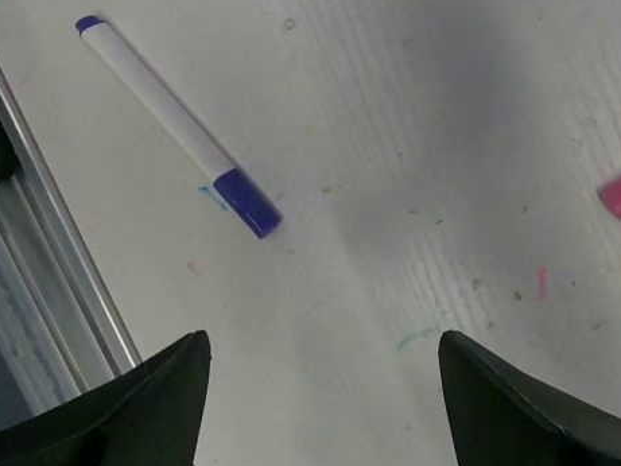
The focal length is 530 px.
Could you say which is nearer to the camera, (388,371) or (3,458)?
(3,458)

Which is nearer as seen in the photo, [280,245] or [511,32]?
[511,32]

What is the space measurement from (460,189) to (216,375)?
0.487 feet

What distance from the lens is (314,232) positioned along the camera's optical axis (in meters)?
0.222

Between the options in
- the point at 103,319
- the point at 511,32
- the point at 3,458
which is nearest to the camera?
the point at 3,458

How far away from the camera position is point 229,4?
0.213 meters

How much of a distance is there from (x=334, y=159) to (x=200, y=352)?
10.2 centimetres

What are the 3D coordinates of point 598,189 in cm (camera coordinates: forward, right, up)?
(17.7, 9.8, 1.5)

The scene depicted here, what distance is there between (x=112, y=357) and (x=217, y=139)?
0.444 ft

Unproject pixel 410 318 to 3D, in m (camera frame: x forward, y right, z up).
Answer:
(0.215, 0.041, -0.035)

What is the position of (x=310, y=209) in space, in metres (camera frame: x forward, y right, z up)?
(0.220, 0.000, 0.010)

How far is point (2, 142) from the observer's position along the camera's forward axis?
10.60 inches

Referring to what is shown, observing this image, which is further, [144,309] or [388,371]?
[144,309]

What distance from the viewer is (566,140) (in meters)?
0.178

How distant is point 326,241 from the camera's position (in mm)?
221

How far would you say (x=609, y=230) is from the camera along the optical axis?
179 millimetres

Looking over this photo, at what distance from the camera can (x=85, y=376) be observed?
293 millimetres

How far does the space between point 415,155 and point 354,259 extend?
1.93 inches

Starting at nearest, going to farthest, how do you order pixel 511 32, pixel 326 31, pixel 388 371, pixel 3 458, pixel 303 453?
pixel 3 458
pixel 511 32
pixel 326 31
pixel 388 371
pixel 303 453

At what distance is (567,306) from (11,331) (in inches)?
11.46

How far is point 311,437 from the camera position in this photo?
0.812 ft

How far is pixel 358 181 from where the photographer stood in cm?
21.0

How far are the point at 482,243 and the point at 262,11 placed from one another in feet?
0.406
